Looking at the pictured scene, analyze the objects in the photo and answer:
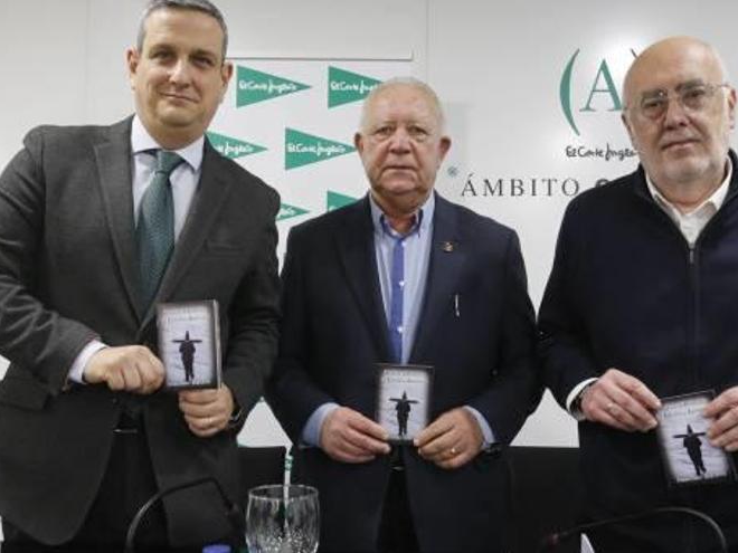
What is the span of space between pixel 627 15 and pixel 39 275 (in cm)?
291

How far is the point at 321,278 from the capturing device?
89.3 inches

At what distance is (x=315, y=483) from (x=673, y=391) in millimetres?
951

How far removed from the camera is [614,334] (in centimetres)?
190

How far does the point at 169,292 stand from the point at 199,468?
0.39 meters

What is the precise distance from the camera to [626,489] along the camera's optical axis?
5.99 feet

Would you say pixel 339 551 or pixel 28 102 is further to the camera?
pixel 28 102

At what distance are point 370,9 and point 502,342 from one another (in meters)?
2.15

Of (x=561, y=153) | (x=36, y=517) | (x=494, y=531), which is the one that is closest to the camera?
(x=36, y=517)

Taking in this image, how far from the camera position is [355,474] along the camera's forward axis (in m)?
2.13

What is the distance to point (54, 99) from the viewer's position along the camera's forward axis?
3.99 m

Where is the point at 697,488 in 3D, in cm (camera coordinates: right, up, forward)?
(71, -46, 177)

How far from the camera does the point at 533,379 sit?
2.24 metres

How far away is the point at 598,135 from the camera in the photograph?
368 centimetres

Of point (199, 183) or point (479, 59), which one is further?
point (479, 59)

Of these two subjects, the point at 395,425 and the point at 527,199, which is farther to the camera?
the point at 527,199

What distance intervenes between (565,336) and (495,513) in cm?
52

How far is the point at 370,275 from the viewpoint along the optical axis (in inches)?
88.7

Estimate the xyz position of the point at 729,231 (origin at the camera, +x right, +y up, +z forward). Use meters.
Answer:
(0.82, 0.10, 1.84)

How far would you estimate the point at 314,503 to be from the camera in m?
1.44

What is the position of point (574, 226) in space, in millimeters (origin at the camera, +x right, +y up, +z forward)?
(522, 128, 2083)

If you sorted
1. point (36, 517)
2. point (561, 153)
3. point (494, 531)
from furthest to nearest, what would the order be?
point (561, 153) > point (494, 531) > point (36, 517)

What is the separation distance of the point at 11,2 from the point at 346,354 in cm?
288
